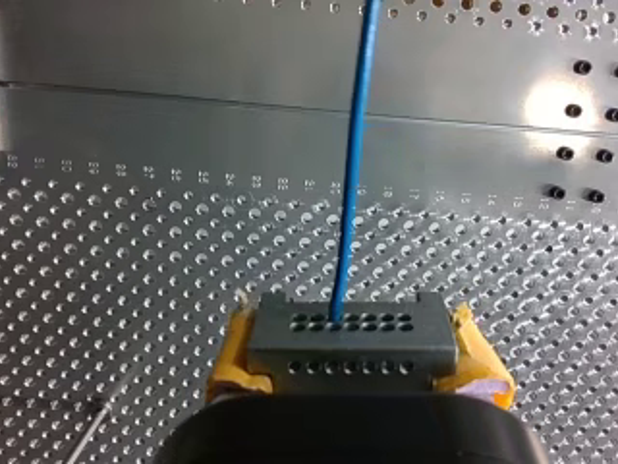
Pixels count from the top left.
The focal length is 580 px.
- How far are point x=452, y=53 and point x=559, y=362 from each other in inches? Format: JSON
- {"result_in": 10.4}
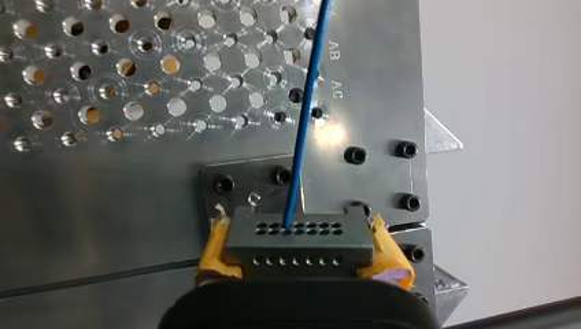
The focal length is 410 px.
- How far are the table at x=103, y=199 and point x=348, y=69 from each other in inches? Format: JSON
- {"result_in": 5.5}
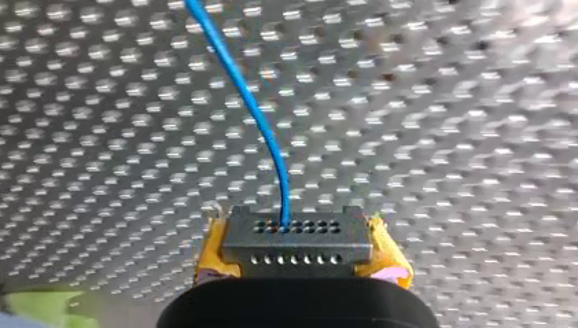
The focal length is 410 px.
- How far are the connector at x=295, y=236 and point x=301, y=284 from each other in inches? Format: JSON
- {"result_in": 1.3}
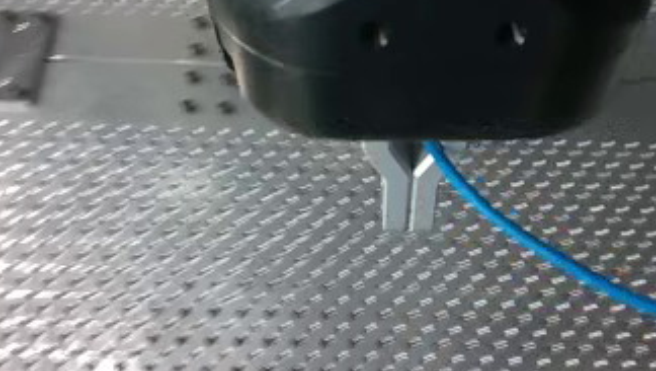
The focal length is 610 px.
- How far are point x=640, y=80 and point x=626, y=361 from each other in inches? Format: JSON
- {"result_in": 9.9}
